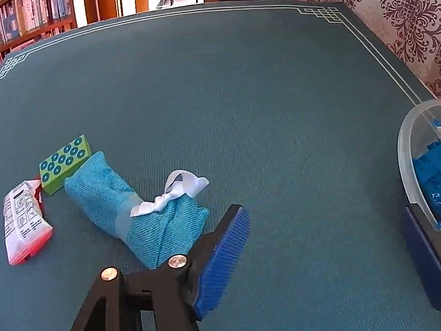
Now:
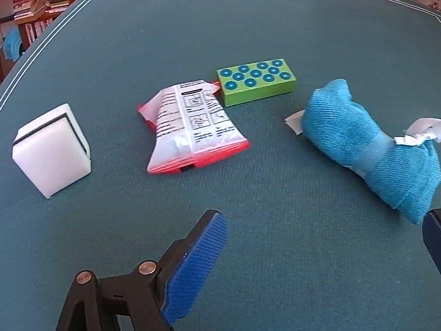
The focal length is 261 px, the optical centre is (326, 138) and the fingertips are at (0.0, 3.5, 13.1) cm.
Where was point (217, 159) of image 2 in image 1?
[39, 248]
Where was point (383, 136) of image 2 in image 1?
[128, 206]
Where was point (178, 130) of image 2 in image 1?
[13, 231]
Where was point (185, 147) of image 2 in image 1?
[20, 242]
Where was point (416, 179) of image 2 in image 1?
[155, 252]
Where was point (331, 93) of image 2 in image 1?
[77, 177]
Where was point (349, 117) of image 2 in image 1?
[92, 197]
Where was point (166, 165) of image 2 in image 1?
[17, 258]
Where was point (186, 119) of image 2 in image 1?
[15, 220]
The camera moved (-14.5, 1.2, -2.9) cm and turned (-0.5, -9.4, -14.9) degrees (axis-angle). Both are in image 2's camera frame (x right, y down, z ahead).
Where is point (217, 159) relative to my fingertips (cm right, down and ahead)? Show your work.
Same point in image 1: (39, 248)
Lens distortion: too large to triangulate
Estimated depth ≈ 15.3 cm
Right of the camera ≈ -6.7 cm
Down from the camera ≈ 1.3 cm
From the fingertips = (right, down, depth) - fingertips = (-6.7, 1.3, 15.3) - (0.0, 3.5, 13.1) = (-6.7, -2.2, 2.2) cm
If I closed now, would that point be between the fingertips? no
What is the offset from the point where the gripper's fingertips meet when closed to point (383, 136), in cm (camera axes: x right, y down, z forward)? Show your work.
Same point in image 1: (128, 206)
Lens distortion: too large to triangulate
Estimated depth ≈ 16.8 cm
Right of the camera = (x - centre x) * depth / focal length = (383 - 326) * 16.8 / 261 = 3.7 cm
Down from the camera = (y - centre y) * depth / focal length = (136 - 138) * 16.8 / 261 = -0.1 cm
From the fingertips = (right, down, depth) - fingertips = (3.7, -0.1, 16.8) - (0.0, 3.5, 13.1) = (3.7, -3.6, 3.7) cm
If I closed now, would that point be between the fingertips? no
